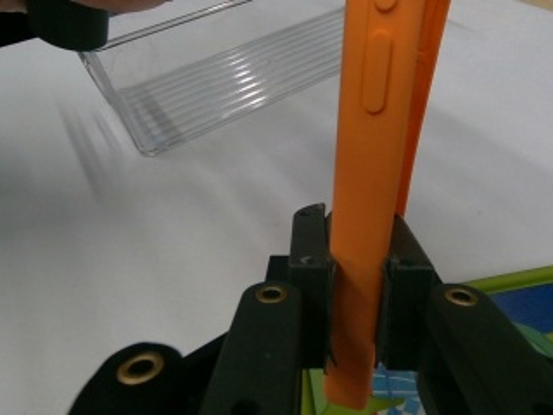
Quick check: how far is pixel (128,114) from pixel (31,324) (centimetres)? distance from pixel (128,114) to pixel (31,324) is roughly 15.0 cm
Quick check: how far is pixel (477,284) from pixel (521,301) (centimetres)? distance from pixel (477,284) to pixel (521,301) is roughly 1.7 cm
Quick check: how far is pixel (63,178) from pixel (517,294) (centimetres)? distance from pixel (63,178) to pixel (517,294) is roughly 25.8 cm
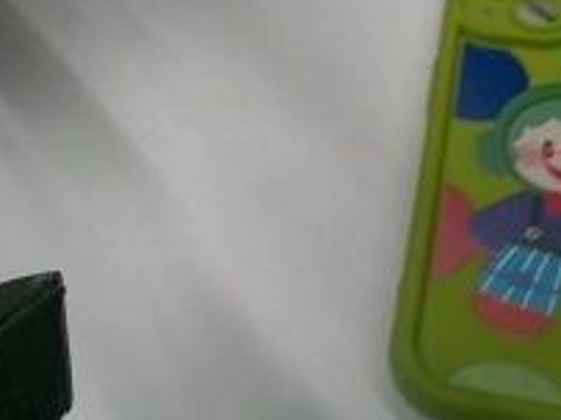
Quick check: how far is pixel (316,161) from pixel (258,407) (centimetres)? distance from pixel (316,161) to pixel (258,407) is roughly 7.3 cm
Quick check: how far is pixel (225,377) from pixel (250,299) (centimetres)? distance from pixel (225,377) to pixel (250,299) is roughly 2.1 cm
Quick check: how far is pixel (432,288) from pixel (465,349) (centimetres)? distance from pixel (432,288) to pixel (465,349) is roughly 1.6 cm
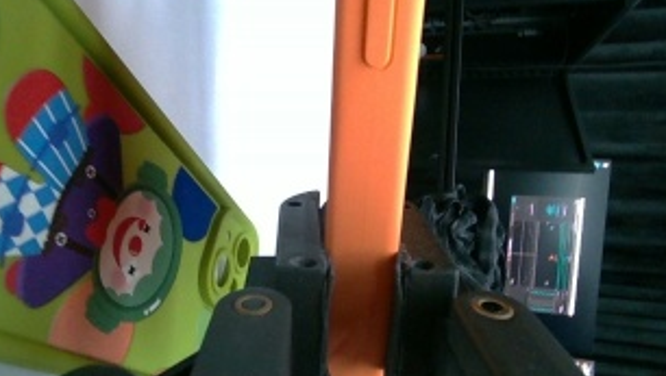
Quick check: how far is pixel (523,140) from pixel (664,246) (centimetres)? distance from pixel (523,140) to pixel (664,246) is roughly 155.8 cm
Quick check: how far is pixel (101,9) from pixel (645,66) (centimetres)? distance from pixel (101,9) to pixel (645,66) is roughly 265.9 cm
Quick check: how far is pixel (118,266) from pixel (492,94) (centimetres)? distance from pixel (118,266) to pixel (492,94) is roughly 144.6 cm
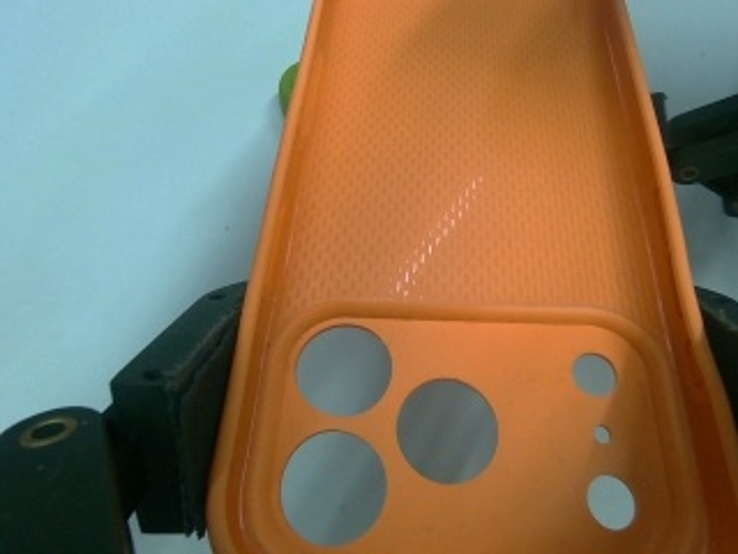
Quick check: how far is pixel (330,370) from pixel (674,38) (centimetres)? distance from pixel (330,370) to pixel (674,38) is roughly 22.7 cm
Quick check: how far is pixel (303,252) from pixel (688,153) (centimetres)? distance from pixel (303,252) to pixel (688,153) is roughly 11.2 cm
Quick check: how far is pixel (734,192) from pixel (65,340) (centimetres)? distance from pixel (734,192) to pixel (65,340) is roughly 21.2 cm
